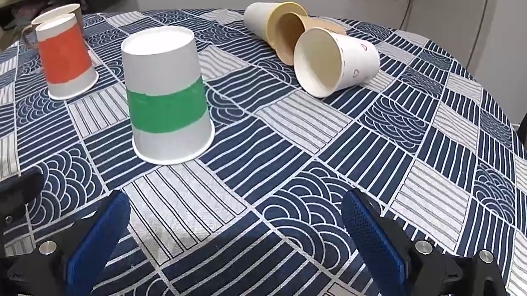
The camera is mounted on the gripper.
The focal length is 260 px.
- Give me the direct distance from the red-banded paper cup at (x=70, y=74) to the green-banded paper cup at (x=172, y=126). Give it in meters. No need to be exact. Leave out the unit.
= 0.18
- How far should the jaws open to grab the green-banded paper cup at (x=172, y=126) in meters? No need to be exact. Leave out the unit.
= 0.06
- Length of the green-banded paper cup at (x=172, y=126) (longest side) in meters? No need to be exact. Leave out the unit.
= 0.11
